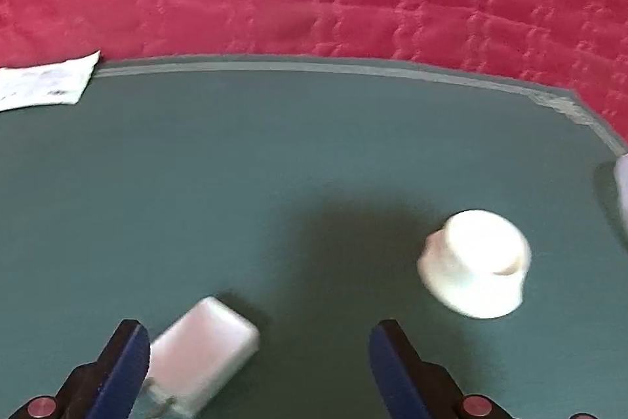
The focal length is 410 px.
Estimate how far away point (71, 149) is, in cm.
28.9
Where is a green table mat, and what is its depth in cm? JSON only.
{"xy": [195, 185], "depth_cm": 25.6}
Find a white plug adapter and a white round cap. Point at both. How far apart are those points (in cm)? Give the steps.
White plug adapter: pixel (204, 355), depth ~ 14.5 cm
White round cap: pixel (476, 267), depth ~ 17.7 cm
Difference across the image ~ 12.9 cm
Depth difference = 17.7 - 14.5 = 3.2 cm
Total distance = sqrt(difference across the image**2 + depth difference**2) = sqrt(12.9**2 + 3.2**2) = 13.3 cm
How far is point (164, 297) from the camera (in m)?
0.190
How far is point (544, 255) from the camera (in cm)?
21.1
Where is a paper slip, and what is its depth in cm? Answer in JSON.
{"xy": [37, 83], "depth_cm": 37.6}
